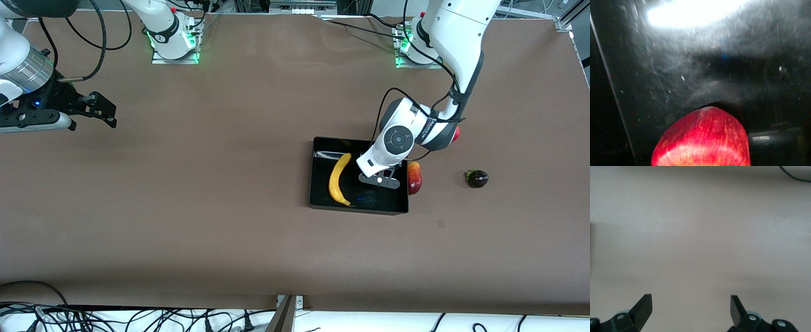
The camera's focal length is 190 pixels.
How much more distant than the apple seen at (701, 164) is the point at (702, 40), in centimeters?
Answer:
by 4.3cm
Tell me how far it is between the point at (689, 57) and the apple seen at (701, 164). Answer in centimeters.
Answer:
About 8.4cm.
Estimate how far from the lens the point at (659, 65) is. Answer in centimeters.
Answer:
Approximately 16.5cm.
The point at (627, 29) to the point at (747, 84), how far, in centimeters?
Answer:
Best guess: 10.8cm.
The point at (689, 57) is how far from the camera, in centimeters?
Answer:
Maybe 16.0cm.
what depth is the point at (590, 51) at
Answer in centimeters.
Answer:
Somewhere near 16.6cm.
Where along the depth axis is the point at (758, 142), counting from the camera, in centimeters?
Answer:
It's about 17.1cm away.
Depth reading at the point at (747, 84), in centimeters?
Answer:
15.8cm from the camera.
